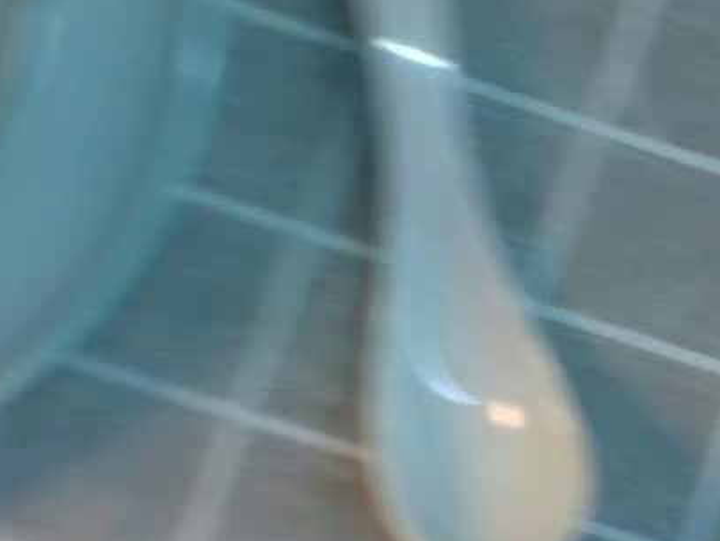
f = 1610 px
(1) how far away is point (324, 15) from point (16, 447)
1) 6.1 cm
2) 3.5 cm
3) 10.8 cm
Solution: 3) 10.8 cm
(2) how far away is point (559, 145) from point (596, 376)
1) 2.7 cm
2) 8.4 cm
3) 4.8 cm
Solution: 3) 4.8 cm
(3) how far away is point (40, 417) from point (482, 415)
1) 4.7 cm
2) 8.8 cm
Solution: 2) 8.8 cm
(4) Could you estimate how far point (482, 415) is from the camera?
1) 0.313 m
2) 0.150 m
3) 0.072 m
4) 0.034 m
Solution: 1) 0.313 m
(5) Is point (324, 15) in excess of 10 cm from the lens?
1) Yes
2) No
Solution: 1) Yes
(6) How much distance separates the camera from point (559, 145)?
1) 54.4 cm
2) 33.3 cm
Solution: 2) 33.3 cm
